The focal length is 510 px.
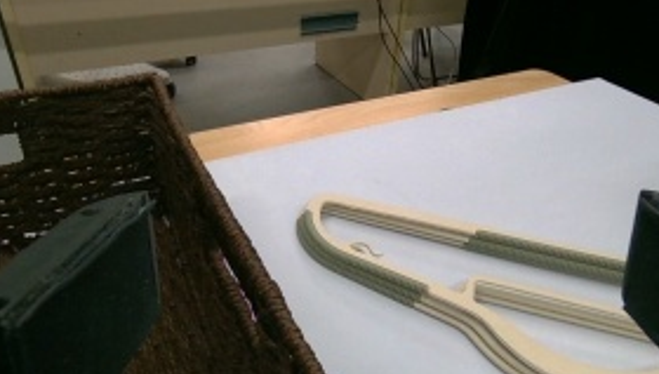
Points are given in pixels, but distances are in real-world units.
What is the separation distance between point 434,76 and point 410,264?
69.05 inches

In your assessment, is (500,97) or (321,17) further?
(321,17)

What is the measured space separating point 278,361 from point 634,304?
0.127m

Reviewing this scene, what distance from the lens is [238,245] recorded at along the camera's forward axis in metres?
0.208

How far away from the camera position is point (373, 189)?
462 millimetres

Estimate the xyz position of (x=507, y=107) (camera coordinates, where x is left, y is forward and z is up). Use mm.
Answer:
(-221, 628, 99)

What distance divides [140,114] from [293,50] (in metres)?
2.151

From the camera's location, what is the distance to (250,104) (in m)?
1.927

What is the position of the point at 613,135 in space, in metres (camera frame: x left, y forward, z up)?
(-0.326, 0.578, 0.059)

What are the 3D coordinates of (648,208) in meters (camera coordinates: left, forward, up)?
(-0.054, 0.084, -0.004)

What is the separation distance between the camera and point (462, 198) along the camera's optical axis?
1.501 feet

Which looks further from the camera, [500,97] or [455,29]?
[455,29]

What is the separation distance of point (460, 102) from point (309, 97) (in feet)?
4.531

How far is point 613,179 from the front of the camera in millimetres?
497

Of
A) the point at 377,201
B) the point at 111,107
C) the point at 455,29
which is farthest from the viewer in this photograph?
the point at 455,29

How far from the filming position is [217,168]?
477mm

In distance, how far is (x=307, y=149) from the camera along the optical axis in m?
0.514

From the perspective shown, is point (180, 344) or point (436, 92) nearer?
point (180, 344)

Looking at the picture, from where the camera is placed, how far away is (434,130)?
0.565 meters

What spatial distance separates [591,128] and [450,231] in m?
0.300

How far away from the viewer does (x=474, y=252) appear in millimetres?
397

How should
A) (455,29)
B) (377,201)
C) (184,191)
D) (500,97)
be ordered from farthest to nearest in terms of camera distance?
(455,29)
(500,97)
(377,201)
(184,191)

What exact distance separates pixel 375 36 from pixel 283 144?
1.425 m
